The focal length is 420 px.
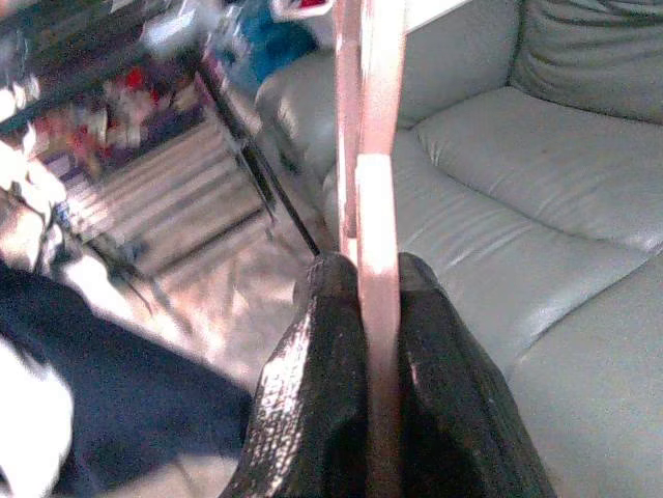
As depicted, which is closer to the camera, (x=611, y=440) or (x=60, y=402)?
(x=60, y=402)

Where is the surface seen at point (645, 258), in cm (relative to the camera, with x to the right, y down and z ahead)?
(38.8, 1.7, 51.1)

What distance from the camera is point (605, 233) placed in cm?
55.3

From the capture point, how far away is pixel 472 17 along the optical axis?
0.884 meters

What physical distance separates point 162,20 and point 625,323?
53.2 centimetres

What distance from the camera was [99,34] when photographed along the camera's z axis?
266mm

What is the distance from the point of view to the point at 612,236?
1.796 feet

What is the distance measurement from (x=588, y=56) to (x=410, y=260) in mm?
901

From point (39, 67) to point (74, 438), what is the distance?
0.268 m

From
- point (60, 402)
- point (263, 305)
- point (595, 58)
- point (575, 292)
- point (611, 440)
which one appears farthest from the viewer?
point (263, 305)

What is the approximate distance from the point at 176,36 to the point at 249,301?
1.094m

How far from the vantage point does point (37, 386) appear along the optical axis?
1.054 ft

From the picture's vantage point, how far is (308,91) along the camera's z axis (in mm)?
888

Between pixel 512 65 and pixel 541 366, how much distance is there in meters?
0.704

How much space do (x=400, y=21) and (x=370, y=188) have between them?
0.088 ft

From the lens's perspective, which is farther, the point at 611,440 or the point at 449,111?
the point at 449,111

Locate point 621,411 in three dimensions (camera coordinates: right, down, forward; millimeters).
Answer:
(283, 163, 404)

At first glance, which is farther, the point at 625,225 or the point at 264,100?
the point at 264,100

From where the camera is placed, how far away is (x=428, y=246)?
638 mm

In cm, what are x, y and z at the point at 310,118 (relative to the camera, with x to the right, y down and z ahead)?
(-4.5, -25.9, 85.5)

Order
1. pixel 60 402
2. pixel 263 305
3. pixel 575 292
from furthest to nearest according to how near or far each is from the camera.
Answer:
1. pixel 263 305
2. pixel 575 292
3. pixel 60 402

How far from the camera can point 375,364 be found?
65 millimetres

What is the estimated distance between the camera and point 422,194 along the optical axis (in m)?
0.730
